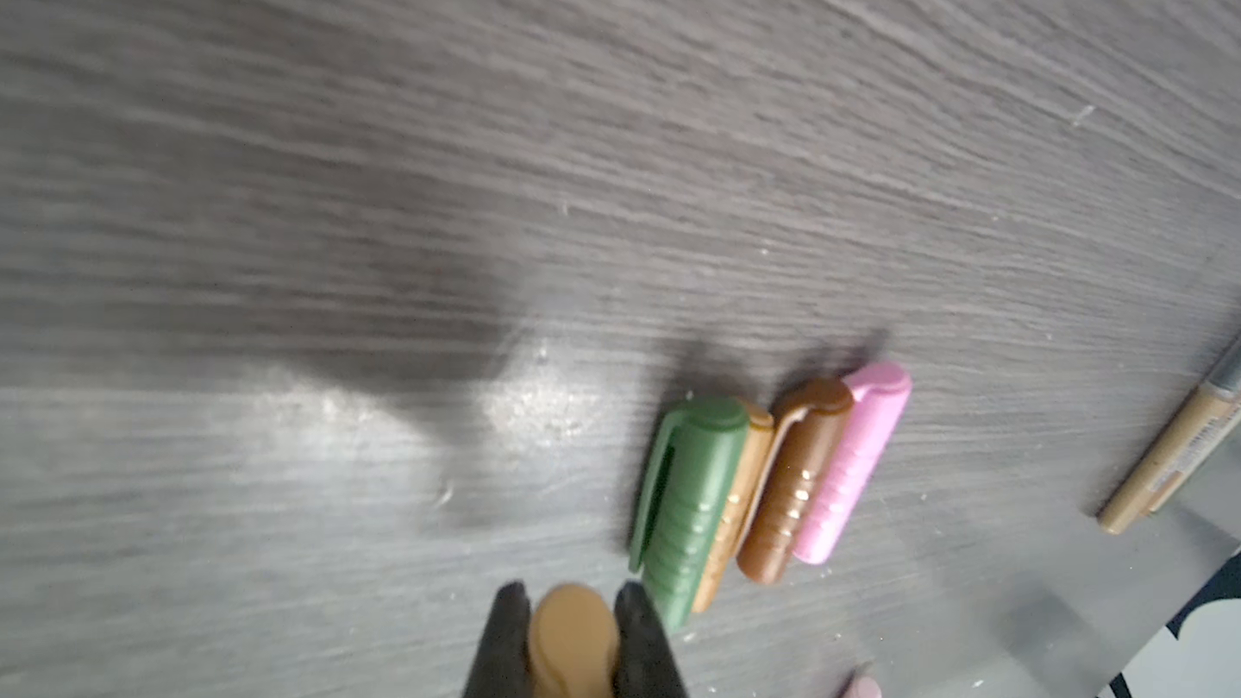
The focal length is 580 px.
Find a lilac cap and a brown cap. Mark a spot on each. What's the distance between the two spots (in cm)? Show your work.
Lilac cap: at (882, 386), depth ≈ 14.0 cm
Brown cap: at (813, 414), depth ≈ 13.5 cm
Gap in the image plane ≈ 2.0 cm
Depth gap = 14.0 - 13.5 = 0.5 cm
Straight-line distance = √(gap in the image plane² + depth gap²) = √(2.0² + 0.5²) = 2.1 cm
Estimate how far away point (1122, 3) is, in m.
0.12
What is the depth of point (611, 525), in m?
0.14
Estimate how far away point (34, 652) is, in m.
0.09
